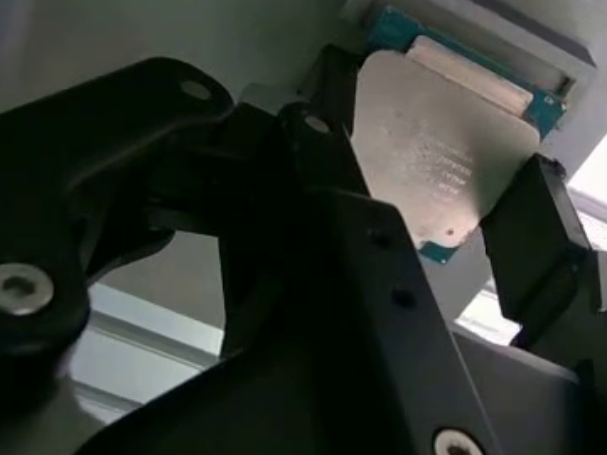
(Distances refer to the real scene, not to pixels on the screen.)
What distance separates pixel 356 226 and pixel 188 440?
1.33 inches

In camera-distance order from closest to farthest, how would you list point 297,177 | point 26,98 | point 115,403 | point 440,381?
point 440,381, point 297,177, point 26,98, point 115,403

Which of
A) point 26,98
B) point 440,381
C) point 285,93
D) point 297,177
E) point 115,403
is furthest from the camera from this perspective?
point 115,403

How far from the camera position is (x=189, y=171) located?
0.343 ft

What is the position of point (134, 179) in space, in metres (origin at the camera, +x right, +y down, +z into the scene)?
(-0.024, -0.007, 0.099)

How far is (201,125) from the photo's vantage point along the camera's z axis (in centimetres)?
10.2

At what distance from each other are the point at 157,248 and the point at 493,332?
0.478 feet

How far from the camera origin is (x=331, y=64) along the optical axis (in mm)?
133

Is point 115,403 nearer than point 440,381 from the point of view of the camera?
No

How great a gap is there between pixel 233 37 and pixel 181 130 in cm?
7.0

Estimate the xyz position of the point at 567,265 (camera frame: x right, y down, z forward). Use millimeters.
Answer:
(49, 7, 121)

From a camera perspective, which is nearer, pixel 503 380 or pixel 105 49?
pixel 503 380

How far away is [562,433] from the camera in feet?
0.262

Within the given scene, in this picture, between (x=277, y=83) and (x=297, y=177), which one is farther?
(x=277, y=83)

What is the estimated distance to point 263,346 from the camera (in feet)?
0.257

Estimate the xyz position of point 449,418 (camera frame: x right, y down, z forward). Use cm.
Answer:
(1.4, 1.9, 6.5)

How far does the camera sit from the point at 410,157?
0.469ft

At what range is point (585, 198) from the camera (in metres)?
0.181

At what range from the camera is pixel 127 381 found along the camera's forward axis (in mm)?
257

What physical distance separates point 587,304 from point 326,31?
0.291ft

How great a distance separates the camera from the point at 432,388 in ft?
0.222

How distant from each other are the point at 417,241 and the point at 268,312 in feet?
0.236
